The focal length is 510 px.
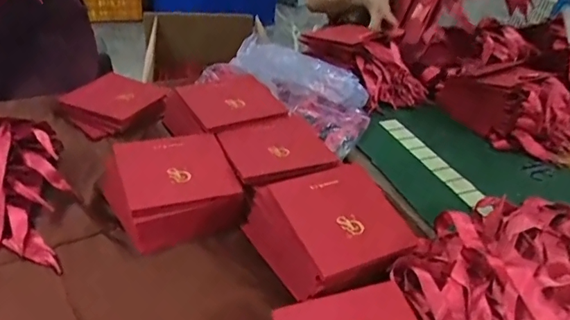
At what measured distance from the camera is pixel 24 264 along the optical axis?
22.52 inches

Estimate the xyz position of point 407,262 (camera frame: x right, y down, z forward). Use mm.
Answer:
(141, 118, 584)

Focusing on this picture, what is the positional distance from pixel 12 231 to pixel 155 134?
0.301 meters

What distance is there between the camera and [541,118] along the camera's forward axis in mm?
879

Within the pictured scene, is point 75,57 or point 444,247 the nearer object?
point 444,247

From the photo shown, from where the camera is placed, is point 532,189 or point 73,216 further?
point 532,189

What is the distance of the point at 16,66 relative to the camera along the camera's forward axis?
1.122 metres

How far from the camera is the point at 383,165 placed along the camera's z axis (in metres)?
0.855

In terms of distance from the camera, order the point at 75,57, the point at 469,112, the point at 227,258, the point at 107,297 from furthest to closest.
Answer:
the point at 75,57 > the point at 469,112 > the point at 227,258 > the point at 107,297

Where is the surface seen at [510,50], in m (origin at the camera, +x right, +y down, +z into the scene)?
(0.508, -0.246, 1.138)

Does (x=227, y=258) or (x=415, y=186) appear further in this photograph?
(x=415, y=186)

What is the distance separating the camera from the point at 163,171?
2.168 feet

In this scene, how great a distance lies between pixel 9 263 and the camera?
0.574m

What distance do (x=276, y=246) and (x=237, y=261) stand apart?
0.174 ft

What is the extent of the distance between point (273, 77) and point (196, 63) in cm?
80.3

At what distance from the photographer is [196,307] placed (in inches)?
21.91

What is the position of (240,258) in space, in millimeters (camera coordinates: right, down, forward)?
(-55, 122, 622)

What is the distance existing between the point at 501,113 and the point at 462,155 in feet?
0.327

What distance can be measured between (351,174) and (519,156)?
0.380 m

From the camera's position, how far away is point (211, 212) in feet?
2.167

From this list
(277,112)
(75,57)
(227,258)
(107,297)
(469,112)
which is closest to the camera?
(107,297)

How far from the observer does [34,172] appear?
63.5cm

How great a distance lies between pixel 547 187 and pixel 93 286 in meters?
0.711
